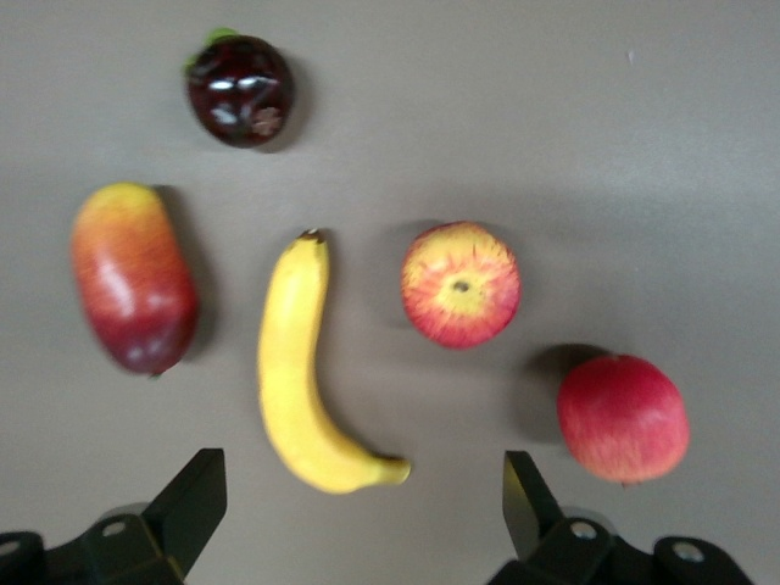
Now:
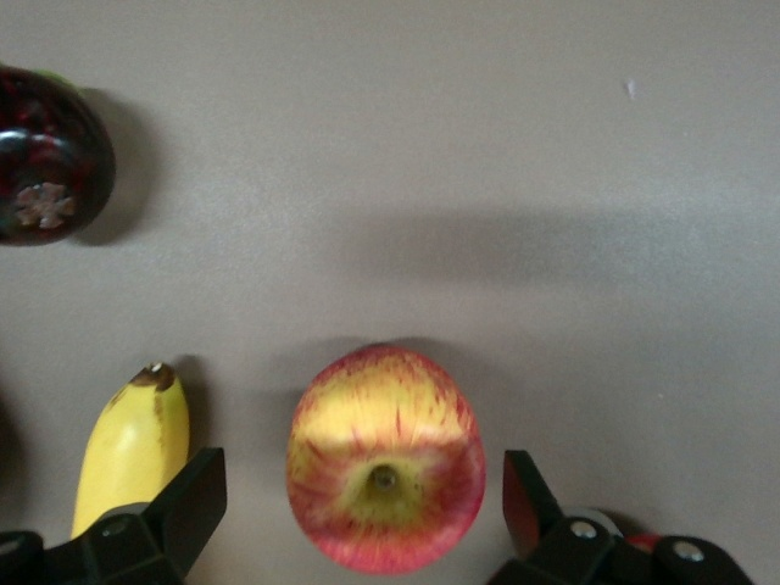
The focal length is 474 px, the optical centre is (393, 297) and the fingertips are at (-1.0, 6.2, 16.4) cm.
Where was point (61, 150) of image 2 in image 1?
[276, 87]
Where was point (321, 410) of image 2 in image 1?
[428, 246]
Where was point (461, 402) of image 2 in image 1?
[509, 248]
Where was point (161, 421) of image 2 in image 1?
[319, 261]
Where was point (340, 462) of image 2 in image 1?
[440, 273]
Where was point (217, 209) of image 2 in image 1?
[351, 130]
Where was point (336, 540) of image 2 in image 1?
[433, 322]
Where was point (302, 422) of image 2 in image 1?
[415, 254]
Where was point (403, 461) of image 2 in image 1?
[475, 275]
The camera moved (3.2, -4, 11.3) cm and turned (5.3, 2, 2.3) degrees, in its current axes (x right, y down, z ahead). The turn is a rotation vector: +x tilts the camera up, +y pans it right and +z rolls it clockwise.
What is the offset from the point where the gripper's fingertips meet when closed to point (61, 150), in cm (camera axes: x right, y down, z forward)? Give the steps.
Same point in image 1: (276, 87)
Lens distortion: small
With the camera's turn undone = (276, 87) rotated by (-5.3, -2, -2.3) degrees = (255, 141)
Parallax in x = 255 - 61 = 194 px
Pixels from centre = 255 - 393 = -138 px
Depth = (focal length × move right - pixels from centre × move ahead) / parallax = (474 × 3.2 - (-138) × 11.3) / 194 = (1516.8 - (-1559.4)) / 194 = 3076.2 / 194 = 15.9 cm
Right of the camera ≈ -11.3 cm
Down from the camera ≈ -5.0 cm
From the fingertips = (right, down, depth) - fingertips = (-11.3, -5.0, 15.9) - (-1.0, 6.2, 16.4) = (-10.3, -11.2, -0.5) cm
Between the fingers? no
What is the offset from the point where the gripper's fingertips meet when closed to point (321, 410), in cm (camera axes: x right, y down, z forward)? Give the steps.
Same point in image 1: (428, 246)
Lens distortion: small
With the camera's turn undone = (428, 246) rotated by (-5.3, -2, -2.3) degrees = (410, 289)
Parallax in y = 289 - 410 = -121 px
Pixels from centre = 289 - 297 = -8 px
Depth = (focal length × move down - pixels from centre × move ahead) / parallax = (474 × (-4) - (-8) × 11.3) / (-121) = (-1896 - (-90.4)) / (-121) = -1805.6 / (-121) = 14.9 cm
Right of the camera = (x - centre x) × depth / focal length = (321 - 393) × 14.9 / 474 = -2.3 cm
Down from the camera = (y - centre y) × depth / focal length = (410 - 297) × 14.9 / 474 = 3.6 cm
From the fingertips = (right, down, depth) - fingertips = (-2.3, 3.6, 14.9) - (-1.0, 6.2, 16.4) = (-1.3, -2.6, -1.5) cm
Between the fingers? no
